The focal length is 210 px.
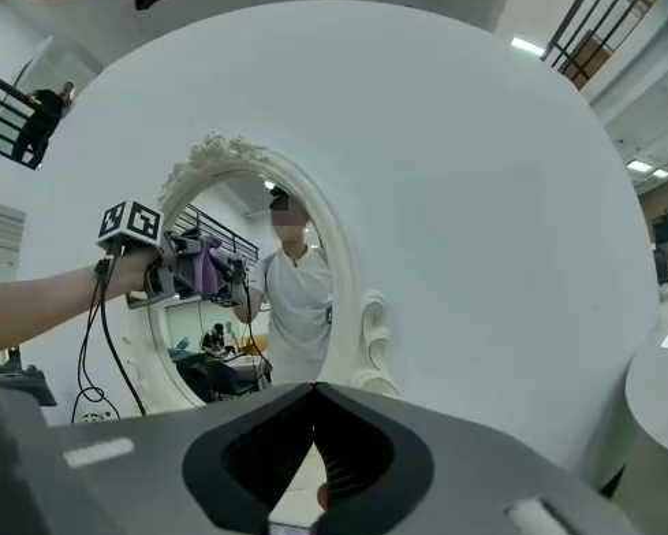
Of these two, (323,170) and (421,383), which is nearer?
(421,383)

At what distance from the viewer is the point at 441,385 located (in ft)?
1.08

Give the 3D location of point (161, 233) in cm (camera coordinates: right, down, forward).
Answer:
(-26.7, -5.9, 26.2)

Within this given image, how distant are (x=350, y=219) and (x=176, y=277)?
1.093 ft

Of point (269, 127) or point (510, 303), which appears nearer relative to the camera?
point (510, 303)

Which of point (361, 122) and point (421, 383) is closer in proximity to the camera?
point (421, 383)

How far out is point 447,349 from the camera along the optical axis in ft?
1.12

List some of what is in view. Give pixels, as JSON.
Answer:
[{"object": "mirror", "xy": [249, 311]}]

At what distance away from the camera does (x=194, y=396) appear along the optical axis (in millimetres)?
373

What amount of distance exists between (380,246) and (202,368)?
4.239 ft

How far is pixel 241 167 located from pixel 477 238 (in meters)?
0.52

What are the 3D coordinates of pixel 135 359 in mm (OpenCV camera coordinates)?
(-479, 215, 344)

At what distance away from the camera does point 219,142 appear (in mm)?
391

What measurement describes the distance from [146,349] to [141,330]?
0.05 meters

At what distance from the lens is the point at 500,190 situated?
390 millimetres

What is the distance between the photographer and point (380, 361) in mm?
333

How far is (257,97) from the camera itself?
46.2cm

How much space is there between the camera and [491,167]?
1.311 feet
